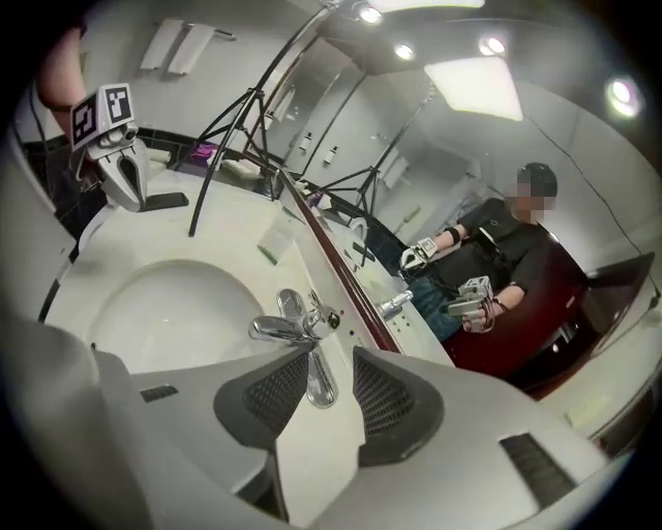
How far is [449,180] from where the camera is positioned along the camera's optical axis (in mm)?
1305

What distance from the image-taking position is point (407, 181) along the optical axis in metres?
1.63

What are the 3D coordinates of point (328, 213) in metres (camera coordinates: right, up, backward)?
(-0.034, 0.426, -1.196)

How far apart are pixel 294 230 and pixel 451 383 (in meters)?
0.42

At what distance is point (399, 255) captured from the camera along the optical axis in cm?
178.4

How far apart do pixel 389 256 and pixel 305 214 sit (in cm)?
151.0

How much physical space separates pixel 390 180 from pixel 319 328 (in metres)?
1.80

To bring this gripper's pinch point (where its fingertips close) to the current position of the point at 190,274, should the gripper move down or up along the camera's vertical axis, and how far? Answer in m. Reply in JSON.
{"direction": "up", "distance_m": 0.036}

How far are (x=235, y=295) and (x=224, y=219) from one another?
0.895 feet

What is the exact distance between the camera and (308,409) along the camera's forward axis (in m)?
0.21

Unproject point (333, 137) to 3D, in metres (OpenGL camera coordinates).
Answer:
(0.007, 1.094, -1.086)

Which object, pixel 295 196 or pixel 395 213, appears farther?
pixel 395 213

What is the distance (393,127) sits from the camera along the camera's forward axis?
1134mm

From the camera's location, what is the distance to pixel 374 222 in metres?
1.96

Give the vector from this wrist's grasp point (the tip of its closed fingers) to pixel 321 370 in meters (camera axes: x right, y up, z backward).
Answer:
(-0.016, -0.151, -0.173)

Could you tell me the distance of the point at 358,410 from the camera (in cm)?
24.7

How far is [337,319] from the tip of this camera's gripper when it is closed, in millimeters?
163

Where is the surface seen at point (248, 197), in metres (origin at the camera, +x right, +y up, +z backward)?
(-0.400, 0.336, -0.655)

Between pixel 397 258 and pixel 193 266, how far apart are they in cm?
188.8

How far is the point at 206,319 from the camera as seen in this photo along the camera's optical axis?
13.64 inches

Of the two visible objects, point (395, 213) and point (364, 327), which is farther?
point (395, 213)

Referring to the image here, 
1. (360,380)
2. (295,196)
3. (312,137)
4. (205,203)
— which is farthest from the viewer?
(312,137)

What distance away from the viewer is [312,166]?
1211mm

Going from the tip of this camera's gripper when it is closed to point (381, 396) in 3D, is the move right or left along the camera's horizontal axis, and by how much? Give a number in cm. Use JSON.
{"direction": "right", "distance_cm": 3.4}

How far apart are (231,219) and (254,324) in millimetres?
434

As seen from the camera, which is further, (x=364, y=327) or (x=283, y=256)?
(x=283, y=256)

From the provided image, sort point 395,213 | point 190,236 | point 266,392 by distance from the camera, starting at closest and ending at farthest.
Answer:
1. point 266,392
2. point 190,236
3. point 395,213
